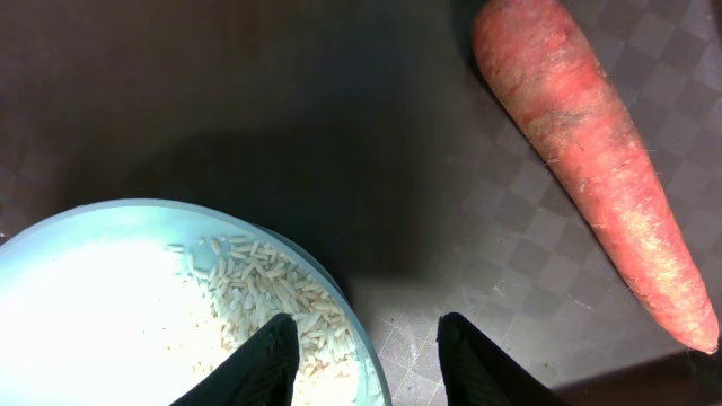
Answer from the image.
Which half, top or bottom, does the carrot occupy after the frame is given a three-quarter turn clockwise?
top
If the gripper moved right, as seen from its wrist camera, would that carry it toward the carrot?
yes
